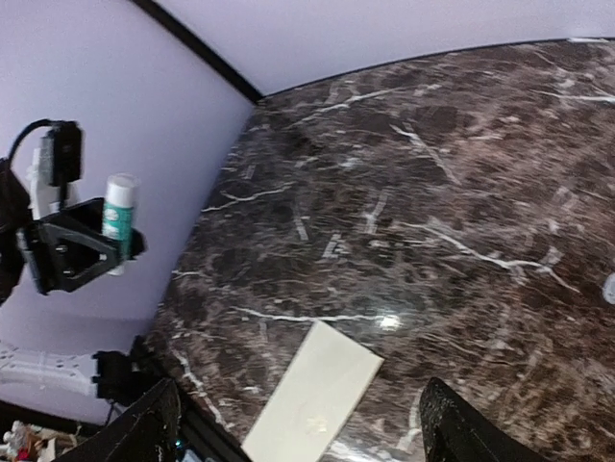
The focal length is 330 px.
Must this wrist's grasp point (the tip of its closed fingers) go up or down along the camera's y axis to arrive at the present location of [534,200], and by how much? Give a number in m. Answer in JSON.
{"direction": "up", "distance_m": 0.086}

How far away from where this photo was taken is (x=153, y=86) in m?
0.702

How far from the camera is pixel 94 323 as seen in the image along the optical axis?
64.4 centimetres

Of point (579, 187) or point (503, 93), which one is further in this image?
point (503, 93)

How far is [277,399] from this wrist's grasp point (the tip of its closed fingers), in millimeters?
351

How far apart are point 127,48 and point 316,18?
1.494 ft

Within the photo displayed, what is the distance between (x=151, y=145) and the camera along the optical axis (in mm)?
719

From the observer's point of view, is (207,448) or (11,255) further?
(207,448)

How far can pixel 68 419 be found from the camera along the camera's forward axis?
0.581 metres

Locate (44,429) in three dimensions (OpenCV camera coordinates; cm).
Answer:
(-62.2, 48.5, 53.9)

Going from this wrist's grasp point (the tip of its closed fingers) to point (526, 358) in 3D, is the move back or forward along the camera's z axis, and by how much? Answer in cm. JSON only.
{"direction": "forward", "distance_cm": 15.1}

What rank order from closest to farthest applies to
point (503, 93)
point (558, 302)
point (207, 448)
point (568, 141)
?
point (558, 302)
point (568, 141)
point (503, 93)
point (207, 448)

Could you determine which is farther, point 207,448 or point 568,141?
point 207,448

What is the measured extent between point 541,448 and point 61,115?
36.57 inches

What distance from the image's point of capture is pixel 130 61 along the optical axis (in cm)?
64.8

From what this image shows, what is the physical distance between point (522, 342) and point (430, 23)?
0.518 meters

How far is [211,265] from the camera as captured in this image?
641 millimetres

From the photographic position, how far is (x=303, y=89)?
0.735 m

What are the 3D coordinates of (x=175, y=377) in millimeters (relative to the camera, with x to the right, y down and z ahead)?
(-234, 278, 557)

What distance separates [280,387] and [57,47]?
0.809m

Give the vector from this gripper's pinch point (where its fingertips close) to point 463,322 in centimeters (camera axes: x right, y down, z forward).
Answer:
(17.1, 4.2, 21.0)

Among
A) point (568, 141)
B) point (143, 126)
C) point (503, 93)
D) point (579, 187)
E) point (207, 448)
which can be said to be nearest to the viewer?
point (579, 187)

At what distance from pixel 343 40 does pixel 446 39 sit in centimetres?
21.0

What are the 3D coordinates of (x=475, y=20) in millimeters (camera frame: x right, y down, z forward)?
(298, -354, 421)

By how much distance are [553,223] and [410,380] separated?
227 mm

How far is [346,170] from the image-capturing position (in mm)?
515

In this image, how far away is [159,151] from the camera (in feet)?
2.407
